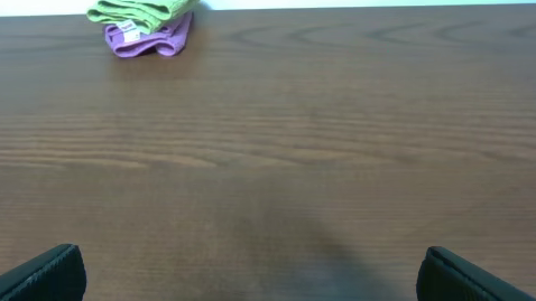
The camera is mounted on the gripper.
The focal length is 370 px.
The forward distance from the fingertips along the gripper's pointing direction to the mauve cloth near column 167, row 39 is 39.8 cm.
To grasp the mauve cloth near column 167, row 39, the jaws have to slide left.
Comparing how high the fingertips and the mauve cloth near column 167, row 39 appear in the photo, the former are lower.
